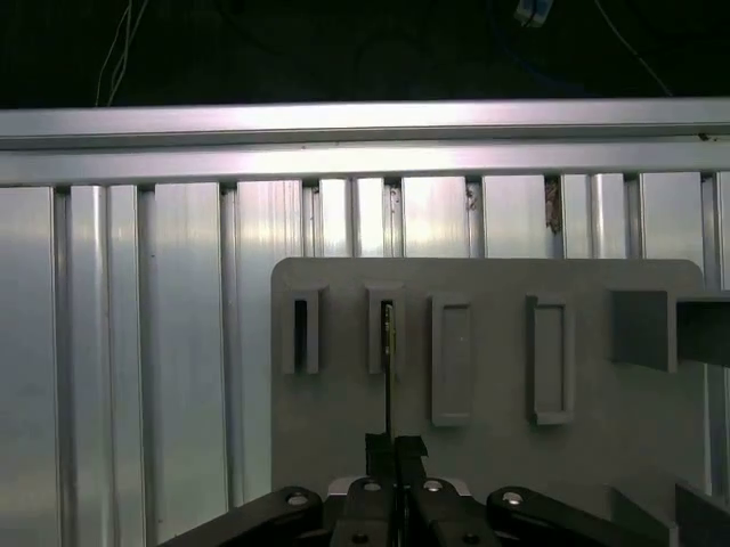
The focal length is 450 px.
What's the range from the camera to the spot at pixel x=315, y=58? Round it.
1.04m.
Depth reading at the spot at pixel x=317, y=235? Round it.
0.22m.
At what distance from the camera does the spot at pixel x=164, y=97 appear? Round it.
1.03m.
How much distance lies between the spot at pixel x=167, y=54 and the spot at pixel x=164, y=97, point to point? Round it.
0.10m.
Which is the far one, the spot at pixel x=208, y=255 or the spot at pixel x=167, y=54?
The spot at pixel x=167, y=54.
